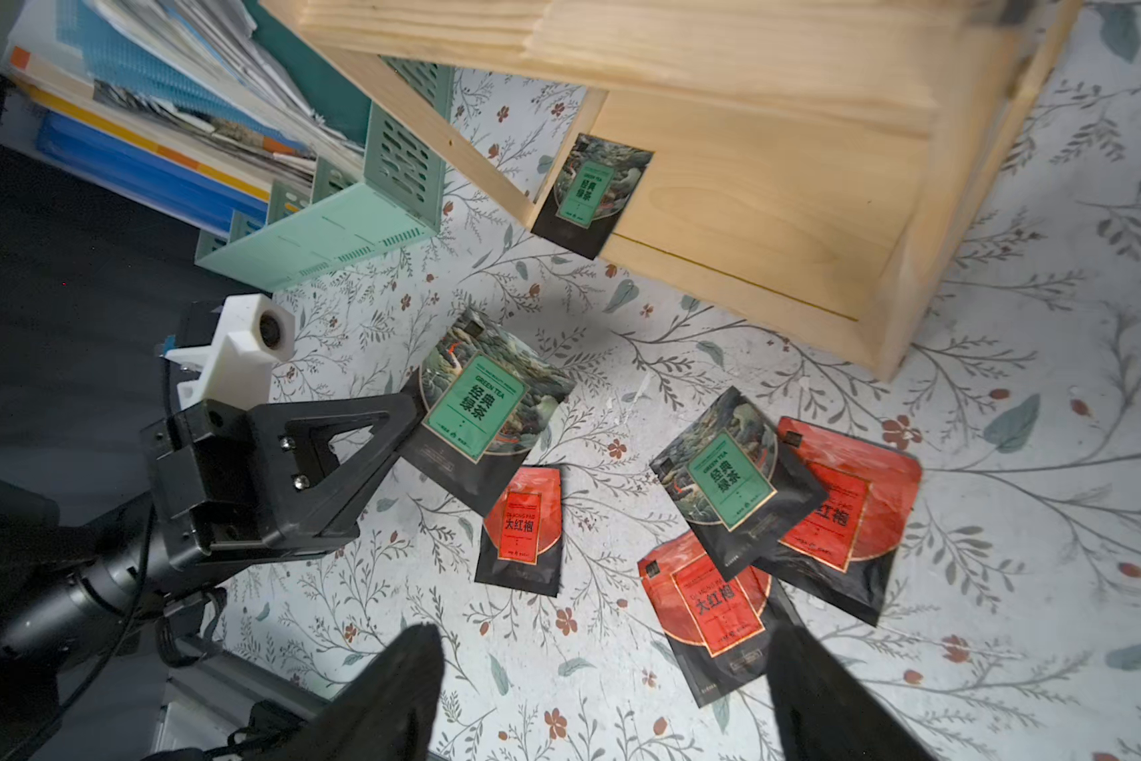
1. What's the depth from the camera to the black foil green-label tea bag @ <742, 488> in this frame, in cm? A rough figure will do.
Looks like 28 cm.
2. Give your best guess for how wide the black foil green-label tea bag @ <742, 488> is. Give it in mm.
Roughly 76 mm.
